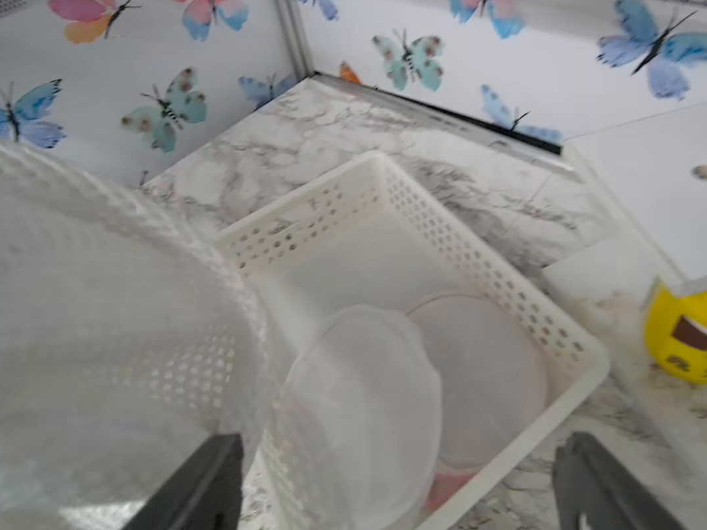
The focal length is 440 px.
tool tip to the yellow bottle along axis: 8 inches
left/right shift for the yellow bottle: 9 inches to the right
